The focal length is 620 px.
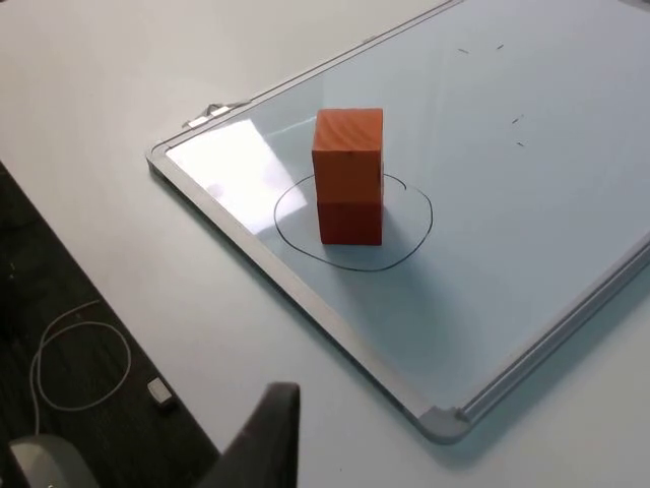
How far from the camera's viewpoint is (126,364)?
4.832 ft

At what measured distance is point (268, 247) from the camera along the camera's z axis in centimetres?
51.3

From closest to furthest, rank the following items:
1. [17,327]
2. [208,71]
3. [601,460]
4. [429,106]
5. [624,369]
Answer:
[601,460] < [624,369] < [429,106] < [208,71] < [17,327]

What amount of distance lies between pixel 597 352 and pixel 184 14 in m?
0.632

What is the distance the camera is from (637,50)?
0.684 m

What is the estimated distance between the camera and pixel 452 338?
17.63 inches

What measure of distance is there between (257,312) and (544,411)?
215 mm

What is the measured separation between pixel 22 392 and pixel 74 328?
189 mm

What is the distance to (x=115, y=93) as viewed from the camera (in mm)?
678

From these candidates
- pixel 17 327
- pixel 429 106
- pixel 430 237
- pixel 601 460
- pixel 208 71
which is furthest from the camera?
pixel 17 327

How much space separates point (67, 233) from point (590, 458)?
439 mm

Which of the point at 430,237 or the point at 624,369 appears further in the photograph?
the point at 430,237

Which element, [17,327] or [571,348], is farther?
[17,327]

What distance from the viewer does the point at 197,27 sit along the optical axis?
0.767m

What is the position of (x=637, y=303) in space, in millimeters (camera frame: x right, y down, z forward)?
(235, 31, 470)

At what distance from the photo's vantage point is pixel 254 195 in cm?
55.4

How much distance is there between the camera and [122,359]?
1.483 m

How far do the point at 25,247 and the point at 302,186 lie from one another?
4.682 ft

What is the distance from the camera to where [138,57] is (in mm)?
726

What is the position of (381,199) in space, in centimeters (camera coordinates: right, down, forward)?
(4.4, -4.7, 46.9)

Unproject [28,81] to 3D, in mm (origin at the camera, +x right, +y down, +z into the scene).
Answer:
(-329, -201, 698)

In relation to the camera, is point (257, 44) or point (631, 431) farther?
point (257, 44)

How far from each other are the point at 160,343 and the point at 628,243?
1.225ft
